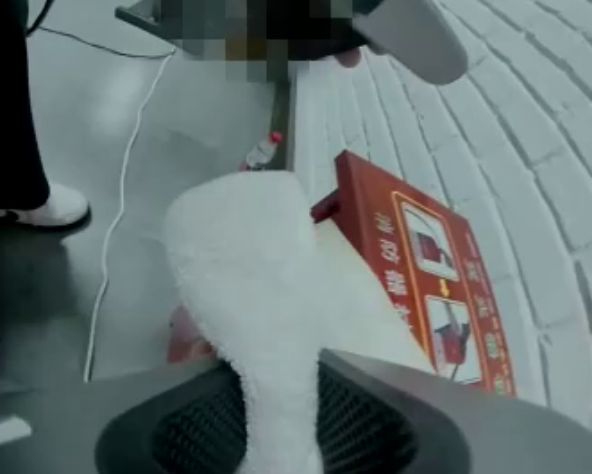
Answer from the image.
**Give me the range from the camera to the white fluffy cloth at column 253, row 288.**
3.6in

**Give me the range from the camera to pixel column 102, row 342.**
18.6in

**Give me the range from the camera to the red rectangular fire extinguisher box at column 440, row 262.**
8.1in

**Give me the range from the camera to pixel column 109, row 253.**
21.8in

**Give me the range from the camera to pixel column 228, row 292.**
3.5in

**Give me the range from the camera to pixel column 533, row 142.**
11.1in

